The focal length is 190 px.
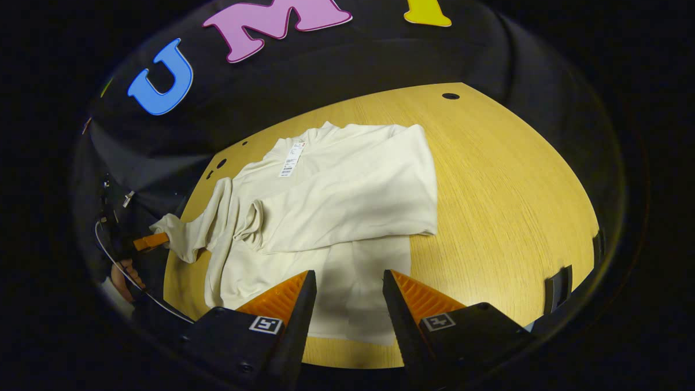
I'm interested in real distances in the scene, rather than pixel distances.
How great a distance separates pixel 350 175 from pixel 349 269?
0.174 m

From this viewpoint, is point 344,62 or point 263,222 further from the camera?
point 344,62

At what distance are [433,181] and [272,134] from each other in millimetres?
571

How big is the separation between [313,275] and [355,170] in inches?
8.49

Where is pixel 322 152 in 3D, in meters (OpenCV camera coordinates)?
(-0.057, -0.111, 0.408)

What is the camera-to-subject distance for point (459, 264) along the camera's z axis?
0.176 m

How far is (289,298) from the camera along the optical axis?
102 mm

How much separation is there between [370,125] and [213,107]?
1.789 feet

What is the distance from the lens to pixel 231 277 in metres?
0.251

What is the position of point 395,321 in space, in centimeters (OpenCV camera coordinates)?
(3.0, 8.8, 8.7)

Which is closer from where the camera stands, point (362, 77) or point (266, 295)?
point (266, 295)

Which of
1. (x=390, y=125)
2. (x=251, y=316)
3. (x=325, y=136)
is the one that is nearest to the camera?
(x=251, y=316)

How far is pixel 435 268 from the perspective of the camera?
18.5 centimetres

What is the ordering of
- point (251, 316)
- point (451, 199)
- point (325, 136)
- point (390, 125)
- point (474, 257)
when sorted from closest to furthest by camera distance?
point (251, 316)
point (474, 257)
point (451, 199)
point (390, 125)
point (325, 136)

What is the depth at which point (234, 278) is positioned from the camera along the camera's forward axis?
0.248m

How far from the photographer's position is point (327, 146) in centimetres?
41.5

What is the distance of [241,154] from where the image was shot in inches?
23.16

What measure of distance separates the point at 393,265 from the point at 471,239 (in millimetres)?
107

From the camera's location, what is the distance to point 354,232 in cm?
22.2

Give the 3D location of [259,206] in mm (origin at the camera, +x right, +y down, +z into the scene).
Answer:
(-158, 23, 307)

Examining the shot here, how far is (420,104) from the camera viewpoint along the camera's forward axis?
0.435 meters

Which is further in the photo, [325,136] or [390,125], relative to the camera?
[325,136]

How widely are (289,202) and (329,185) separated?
0.290 feet
